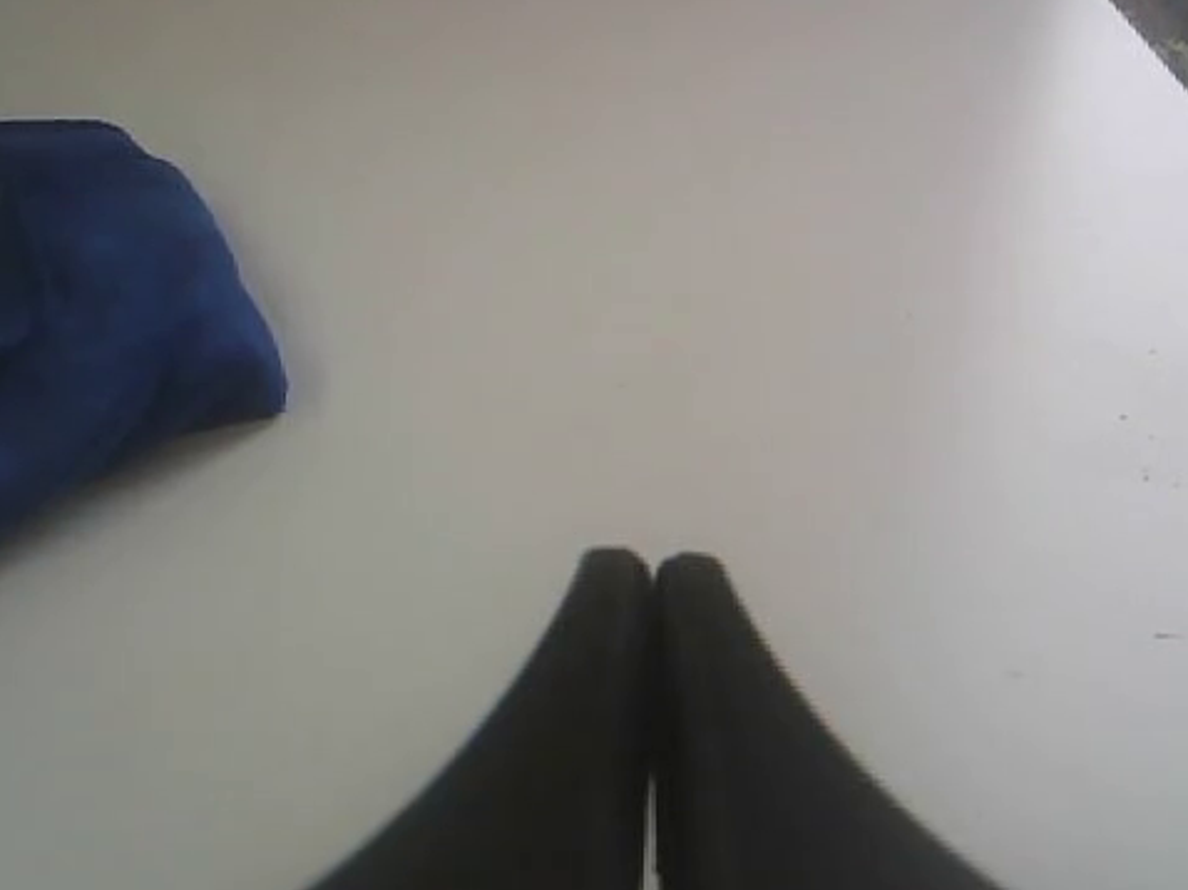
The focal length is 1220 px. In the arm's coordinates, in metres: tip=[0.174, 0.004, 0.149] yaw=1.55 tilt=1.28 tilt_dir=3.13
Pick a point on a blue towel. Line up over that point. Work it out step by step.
Blue towel: pixel (58, 316)
Where the gripper would land: below the image
Offset right in the image ≈ -0.182 m
Offset up in the image ≈ 0.227 m
Image right, in the arm's axes = (cos(yaw), sin(yaw)) = (cos(1.55), sin(1.55)) = (0.021, 1.000)
Image up, in the arm's axes = (-sin(yaw), cos(yaw)) = (-1.000, 0.021)
Move = offset right × image right + offset up × image up = -0.182 × (0.021, 1.000) + 0.227 × (-1.000, 0.021) = (-0.231, -0.177) m
New position = tip + move = (0.174, 0.004) + (-0.231, -0.177) = (-0.057, -0.173) m
Distance to move = √((-0.231)² + (-0.177)²) = 0.291 m
Lined up to begin with (within 0.02 m)? 0.291 ≥ 0.02, so no
